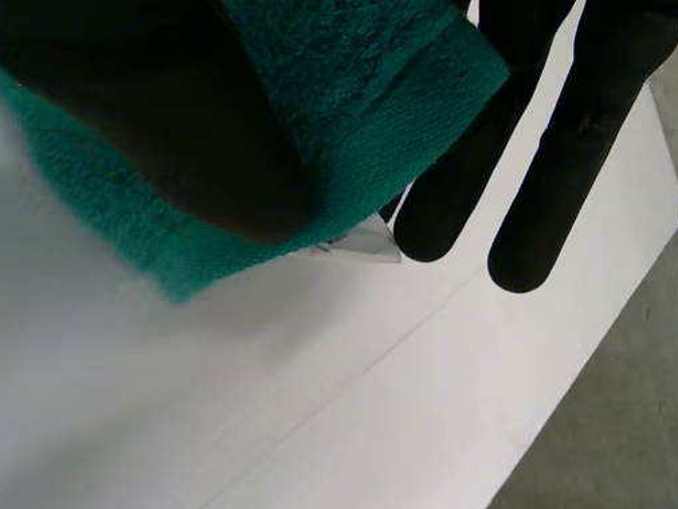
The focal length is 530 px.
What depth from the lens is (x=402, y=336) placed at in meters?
0.301

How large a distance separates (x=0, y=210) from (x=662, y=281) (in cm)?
77.4

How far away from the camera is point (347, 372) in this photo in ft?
0.895

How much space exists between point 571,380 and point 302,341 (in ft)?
0.846

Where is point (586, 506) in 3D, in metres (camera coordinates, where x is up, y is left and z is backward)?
(-0.492, -0.482, -0.989)

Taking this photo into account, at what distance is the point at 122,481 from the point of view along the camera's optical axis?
0.198 metres

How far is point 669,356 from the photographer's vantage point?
0.748m

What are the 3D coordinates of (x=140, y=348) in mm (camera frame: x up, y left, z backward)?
(-37, 78, -210)

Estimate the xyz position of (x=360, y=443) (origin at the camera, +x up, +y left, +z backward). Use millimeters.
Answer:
(-98, -11, -271)

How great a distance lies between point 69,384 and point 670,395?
85.0 centimetres

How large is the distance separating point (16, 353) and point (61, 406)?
0.024 meters

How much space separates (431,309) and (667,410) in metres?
0.682

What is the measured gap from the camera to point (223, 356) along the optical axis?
0.758 feet

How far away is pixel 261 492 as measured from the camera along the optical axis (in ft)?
0.762

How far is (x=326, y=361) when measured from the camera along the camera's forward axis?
266 millimetres

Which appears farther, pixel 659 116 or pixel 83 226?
pixel 659 116

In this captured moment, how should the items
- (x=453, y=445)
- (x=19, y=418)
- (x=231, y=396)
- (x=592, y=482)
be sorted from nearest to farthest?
(x=19, y=418) < (x=231, y=396) < (x=453, y=445) < (x=592, y=482)

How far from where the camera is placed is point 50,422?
0.187 m

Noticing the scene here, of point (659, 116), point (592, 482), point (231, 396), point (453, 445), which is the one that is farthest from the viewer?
point (592, 482)

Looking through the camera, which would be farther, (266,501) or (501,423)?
(501,423)

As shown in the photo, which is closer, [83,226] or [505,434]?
[83,226]

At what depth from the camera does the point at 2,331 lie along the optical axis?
0.599 feet

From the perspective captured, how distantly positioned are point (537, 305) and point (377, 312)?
16.3cm
